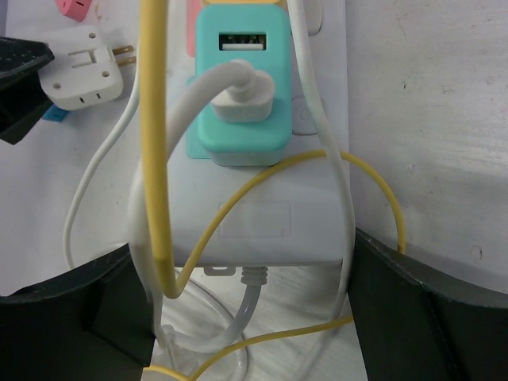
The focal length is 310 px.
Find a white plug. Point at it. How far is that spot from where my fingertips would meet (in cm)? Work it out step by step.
Where the fingertips would meet: pixel (257, 233), depth: about 14.9 cm
White plug: pixel (82, 78), depth: about 24.8 cm
Forward = object depth - fingertip depth = 24.8 - 14.9 = 9.9 cm
Right of the fingertips: about -14.2 cm
Down from the fingertips: about -11.2 cm
Straight-line distance = sqrt(forward^2 + right^2 + down^2) = sqrt(9.9^2 + (-14.2)^2 + (-11.2)^2) = 20.6 cm
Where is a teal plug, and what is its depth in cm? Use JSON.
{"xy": [249, 32], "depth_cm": 8.9}
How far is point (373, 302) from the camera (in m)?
0.108
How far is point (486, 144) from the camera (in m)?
0.119
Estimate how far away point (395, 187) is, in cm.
13.8
